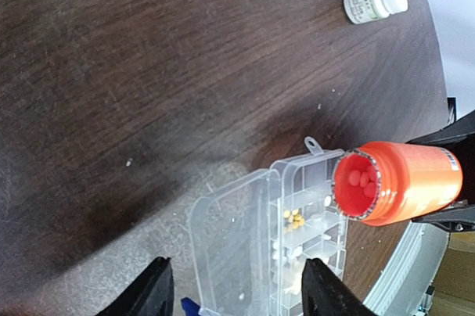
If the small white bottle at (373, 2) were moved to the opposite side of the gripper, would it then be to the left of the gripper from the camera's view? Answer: yes
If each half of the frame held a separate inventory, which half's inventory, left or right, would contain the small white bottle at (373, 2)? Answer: right
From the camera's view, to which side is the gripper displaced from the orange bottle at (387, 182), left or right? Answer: left
